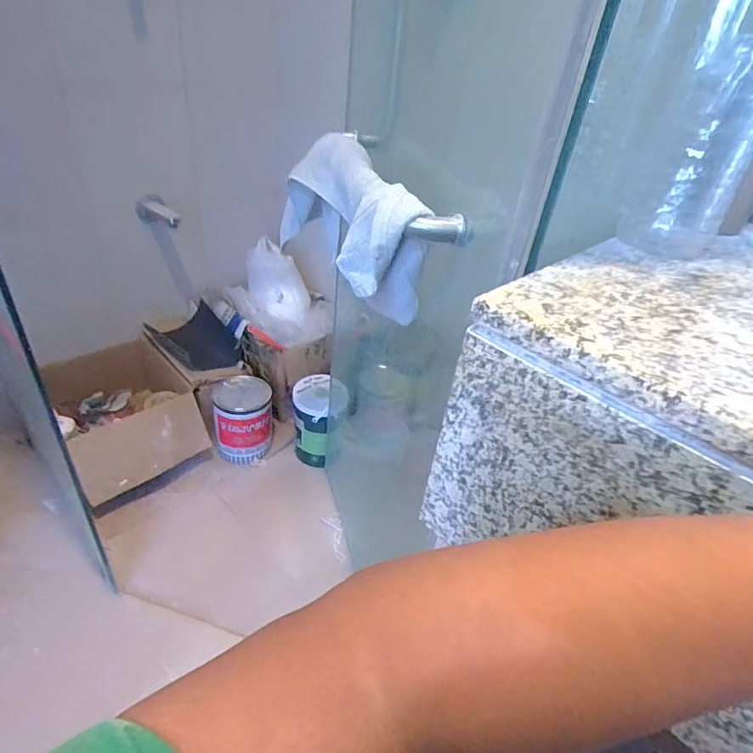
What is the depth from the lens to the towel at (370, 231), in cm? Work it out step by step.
Opposite edges: (290, 170), (423, 262)
Actual size across the view ~ 22.4 cm
Size in the image = sqrt((423 - 290)**2 + (262 - 170)**2) = 162 px
Focal length ~ 480 px
Depth = focal length * actual size / size in the image = 480 * 22.4 / 162 = 66.4 cm
